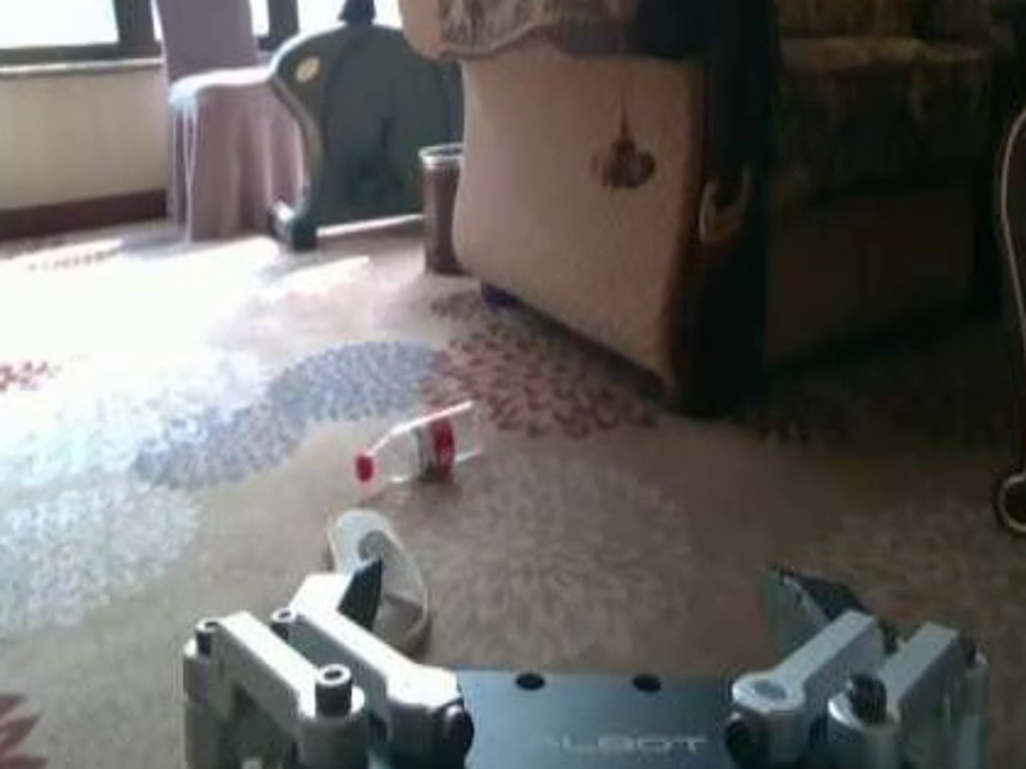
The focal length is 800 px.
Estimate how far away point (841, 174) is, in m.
1.357
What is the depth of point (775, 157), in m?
1.305
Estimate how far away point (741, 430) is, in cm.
129.2
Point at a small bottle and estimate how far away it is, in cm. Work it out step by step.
Location: (418, 447)
Edges: (358, 472), (479, 432)
Size in the image = sqrt((479 - 358)**2 + (472 - 432)**2) = 127 px
Physical size ~ 20.7 cm
Depth = focal length * physical size / size in the image = 800 * 20.7 / 127 = 130.4 cm
